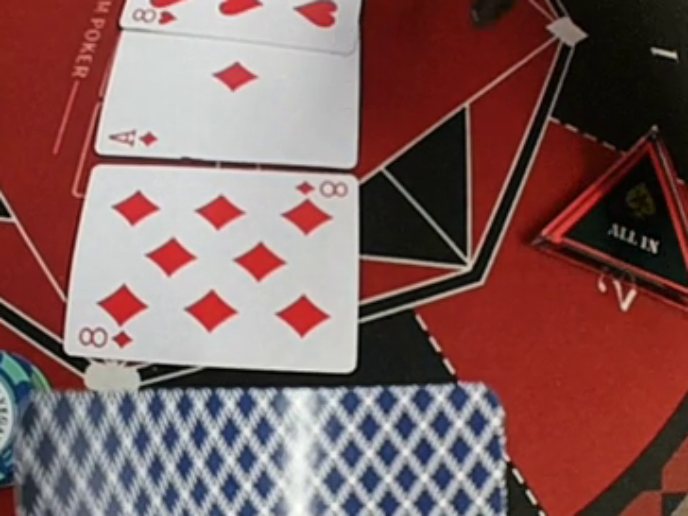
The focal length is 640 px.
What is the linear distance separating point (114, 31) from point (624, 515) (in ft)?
0.77

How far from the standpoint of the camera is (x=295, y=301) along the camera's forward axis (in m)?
0.18

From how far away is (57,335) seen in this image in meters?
0.17

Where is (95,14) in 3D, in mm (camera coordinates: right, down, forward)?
(-92, -90, 212)

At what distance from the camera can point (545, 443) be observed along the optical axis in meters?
0.17

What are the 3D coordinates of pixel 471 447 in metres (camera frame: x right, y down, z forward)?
(0.014, 0.020, 0.065)

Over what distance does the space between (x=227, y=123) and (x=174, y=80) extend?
1.01 inches

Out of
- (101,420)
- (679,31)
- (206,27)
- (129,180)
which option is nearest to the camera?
(101,420)

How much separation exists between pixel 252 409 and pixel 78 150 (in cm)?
15.9

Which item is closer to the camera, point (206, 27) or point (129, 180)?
point (129, 180)

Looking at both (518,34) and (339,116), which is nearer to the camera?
(339,116)

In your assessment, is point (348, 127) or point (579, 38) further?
point (579, 38)

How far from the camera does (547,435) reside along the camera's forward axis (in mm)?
176

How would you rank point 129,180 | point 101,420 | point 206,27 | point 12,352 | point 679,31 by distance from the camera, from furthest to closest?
point 679,31, point 206,27, point 129,180, point 12,352, point 101,420

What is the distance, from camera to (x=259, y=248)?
0.18 m

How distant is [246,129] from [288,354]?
0.07 metres

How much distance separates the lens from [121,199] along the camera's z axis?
0.613 ft

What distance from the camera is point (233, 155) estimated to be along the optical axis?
0.643 feet

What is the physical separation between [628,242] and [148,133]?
6.29 inches

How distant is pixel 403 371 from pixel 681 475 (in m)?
0.10

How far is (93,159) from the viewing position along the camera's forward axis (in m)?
0.19

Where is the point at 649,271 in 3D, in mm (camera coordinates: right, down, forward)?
(100, 5, 192)

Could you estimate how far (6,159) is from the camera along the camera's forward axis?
7.43 inches
